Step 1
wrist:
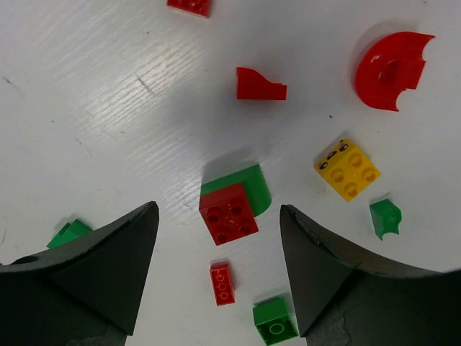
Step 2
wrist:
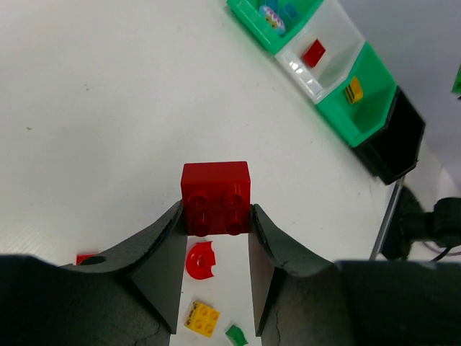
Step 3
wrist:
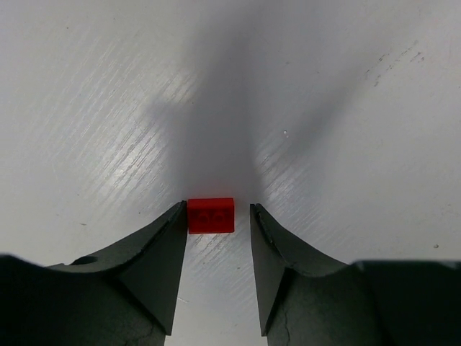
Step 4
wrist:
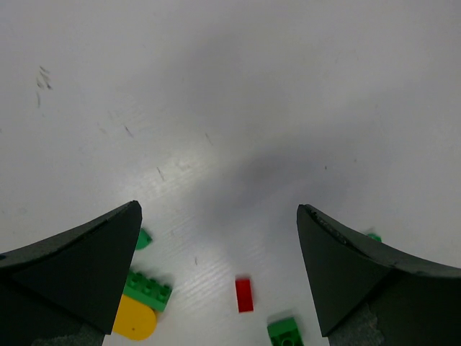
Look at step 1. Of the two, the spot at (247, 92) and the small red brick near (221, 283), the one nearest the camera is the spot at (247, 92).
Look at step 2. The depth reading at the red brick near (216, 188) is 12.7 cm.
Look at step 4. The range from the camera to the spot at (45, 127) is 30.2 cm.
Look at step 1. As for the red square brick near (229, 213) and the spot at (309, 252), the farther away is the red square brick near (229, 213).
